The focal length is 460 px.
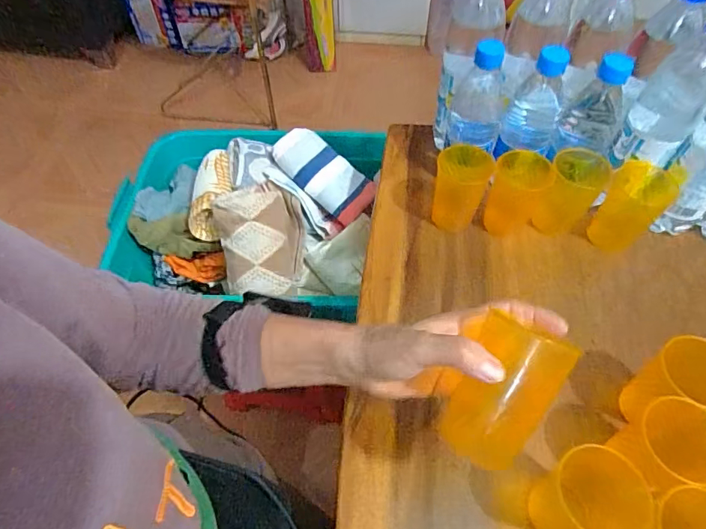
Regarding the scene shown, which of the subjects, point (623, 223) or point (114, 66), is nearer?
point (623, 223)

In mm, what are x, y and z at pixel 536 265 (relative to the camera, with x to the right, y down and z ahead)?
(218, 1, 548)

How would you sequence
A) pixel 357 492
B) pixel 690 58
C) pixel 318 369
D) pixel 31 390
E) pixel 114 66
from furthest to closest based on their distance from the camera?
pixel 114 66
pixel 690 58
pixel 357 492
pixel 318 369
pixel 31 390

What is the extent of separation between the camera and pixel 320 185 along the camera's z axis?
0.771 metres

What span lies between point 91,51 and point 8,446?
235.5cm

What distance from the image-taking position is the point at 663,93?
0.489m

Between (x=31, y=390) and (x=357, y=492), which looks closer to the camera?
(x=31, y=390)

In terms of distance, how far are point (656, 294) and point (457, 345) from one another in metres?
0.360

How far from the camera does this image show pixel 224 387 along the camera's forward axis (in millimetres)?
403

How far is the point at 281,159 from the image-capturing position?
0.765m

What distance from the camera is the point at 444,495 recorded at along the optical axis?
40.5 centimetres

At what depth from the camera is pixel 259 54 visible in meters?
1.933

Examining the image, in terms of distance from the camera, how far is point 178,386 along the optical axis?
1.333 ft

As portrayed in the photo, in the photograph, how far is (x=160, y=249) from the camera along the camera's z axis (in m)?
0.806

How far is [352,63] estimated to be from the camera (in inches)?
85.69

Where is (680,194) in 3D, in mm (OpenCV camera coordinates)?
(360, -77, 509)

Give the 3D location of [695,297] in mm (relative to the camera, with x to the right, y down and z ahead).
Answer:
(380, 36, 513)

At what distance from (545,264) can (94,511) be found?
0.494 m

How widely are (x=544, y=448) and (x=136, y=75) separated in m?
2.185

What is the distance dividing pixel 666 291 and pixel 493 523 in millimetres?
325

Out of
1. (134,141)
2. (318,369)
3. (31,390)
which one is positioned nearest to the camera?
(31,390)

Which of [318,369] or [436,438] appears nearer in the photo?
[318,369]

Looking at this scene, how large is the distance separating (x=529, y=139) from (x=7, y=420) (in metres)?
0.586
